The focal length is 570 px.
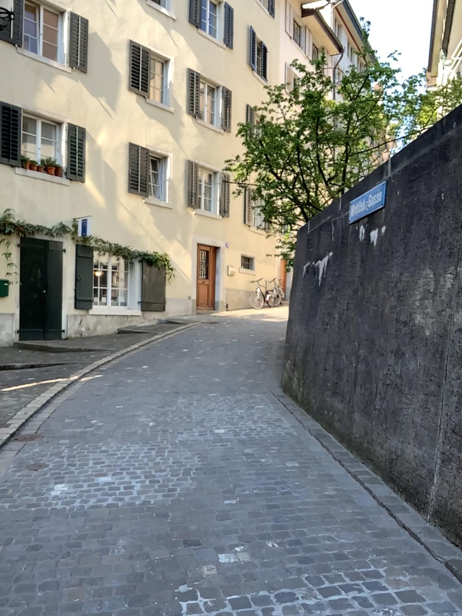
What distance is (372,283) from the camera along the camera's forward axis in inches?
180

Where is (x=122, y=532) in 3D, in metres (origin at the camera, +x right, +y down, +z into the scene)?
(-0.59, 1.23, 3.09)

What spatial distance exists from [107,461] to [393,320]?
240cm

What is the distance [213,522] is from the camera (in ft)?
10.6

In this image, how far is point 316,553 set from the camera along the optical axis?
9.37ft

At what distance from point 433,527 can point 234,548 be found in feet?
3.63

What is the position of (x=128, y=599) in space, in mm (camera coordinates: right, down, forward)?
(-443, 1254, 2426)

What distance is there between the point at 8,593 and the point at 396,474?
2407mm

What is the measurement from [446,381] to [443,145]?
1467mm

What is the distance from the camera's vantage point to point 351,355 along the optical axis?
487 cm

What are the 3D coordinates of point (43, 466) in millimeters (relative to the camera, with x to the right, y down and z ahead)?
(-1404, 1185, 4222)

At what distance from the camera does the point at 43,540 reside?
3.00 metres

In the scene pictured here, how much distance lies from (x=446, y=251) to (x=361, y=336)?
4.48 ft

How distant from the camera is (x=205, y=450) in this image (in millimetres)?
4668

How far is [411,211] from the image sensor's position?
3.98 metres

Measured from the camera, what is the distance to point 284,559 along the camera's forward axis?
9.18 ft

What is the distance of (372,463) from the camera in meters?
4.14
